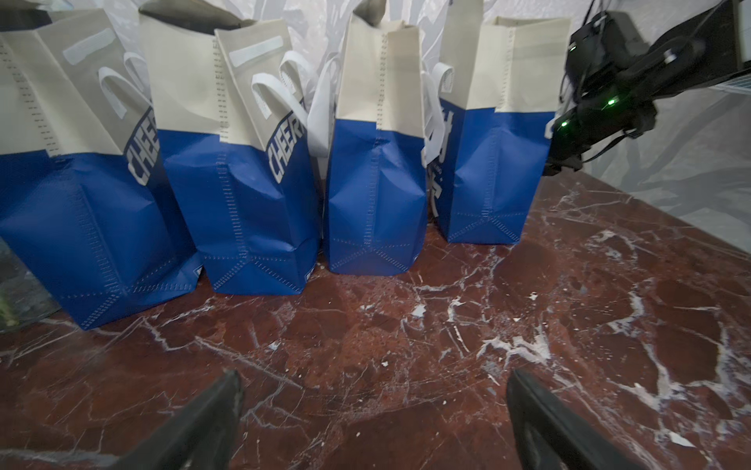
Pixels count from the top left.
1. How far forward is the white handle seen at column 105, row 72, measured from the fingertips along where the gripper points? Measure in inches.
7.9 inches
2. Left or right of the gripper: the blue-and-cream non-woven fabric takeout bag seen at column 499, row 71?
Right
3. Distance of the blue-and-cream non-woven fabric takeout bag seen at column 499, row 71 from the lens? Measure in inches.
12.0 inches
4. Where do I need to move, side to side and up and down, to be pointing at the white handle seen at column 105, row 72? Measure in inches.
9.2 inches left, 4.0 inches up
5. I want to point straight at the blue-and-cream non-woven fabric takeout bag seen at column 499, row 71. In my camera view, up or down?
Up
